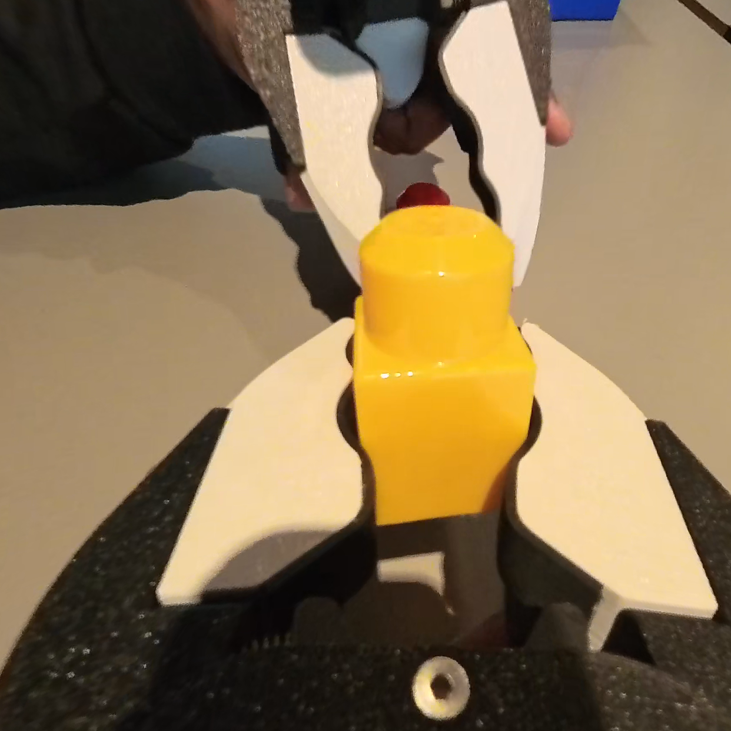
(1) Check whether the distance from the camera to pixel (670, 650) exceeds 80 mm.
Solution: No.
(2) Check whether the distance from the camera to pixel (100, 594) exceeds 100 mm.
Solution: No.
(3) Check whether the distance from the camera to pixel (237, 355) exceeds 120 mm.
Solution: Yes.
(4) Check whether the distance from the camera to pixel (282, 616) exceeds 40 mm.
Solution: Yes.
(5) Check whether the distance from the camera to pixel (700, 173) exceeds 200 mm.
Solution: Yes.
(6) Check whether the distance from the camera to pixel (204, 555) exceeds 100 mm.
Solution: No.
